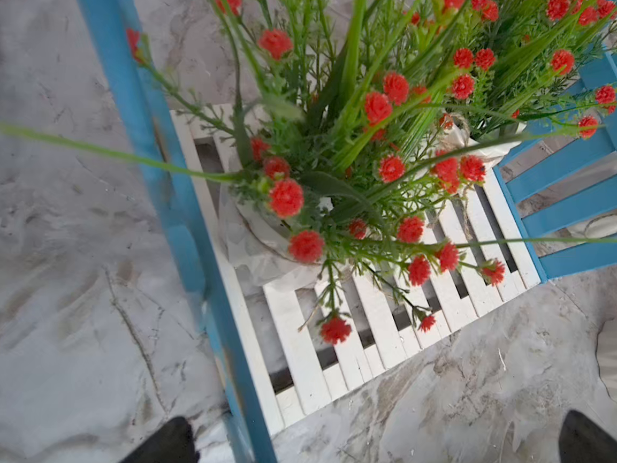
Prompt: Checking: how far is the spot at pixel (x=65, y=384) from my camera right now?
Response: 0.231 meters

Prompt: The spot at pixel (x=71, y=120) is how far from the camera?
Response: 0.269 meters

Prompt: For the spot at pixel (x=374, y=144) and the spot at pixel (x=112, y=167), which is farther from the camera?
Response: the spot at pixel (x=112, y=167)

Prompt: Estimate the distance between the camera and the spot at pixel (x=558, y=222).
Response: 0.276 meters

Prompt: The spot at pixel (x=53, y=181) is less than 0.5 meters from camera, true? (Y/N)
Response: Y

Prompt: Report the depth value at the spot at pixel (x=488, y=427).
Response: 0.271 meters

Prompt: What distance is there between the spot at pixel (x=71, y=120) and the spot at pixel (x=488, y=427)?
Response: 0.367 meters

